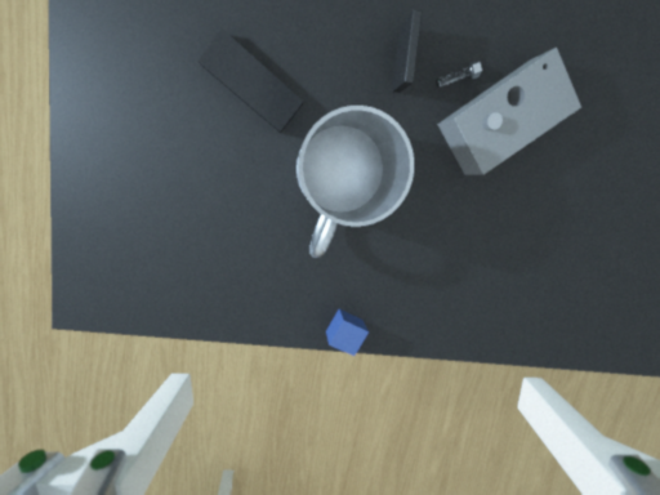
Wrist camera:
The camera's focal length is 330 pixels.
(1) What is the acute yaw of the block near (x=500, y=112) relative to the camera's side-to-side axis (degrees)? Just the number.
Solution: 34
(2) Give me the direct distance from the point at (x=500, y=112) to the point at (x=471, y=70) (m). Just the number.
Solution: 0.049
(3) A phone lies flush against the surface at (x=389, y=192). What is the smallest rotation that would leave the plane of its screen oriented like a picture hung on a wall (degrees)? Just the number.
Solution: 0
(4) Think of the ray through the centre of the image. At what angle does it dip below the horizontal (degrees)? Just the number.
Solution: 76
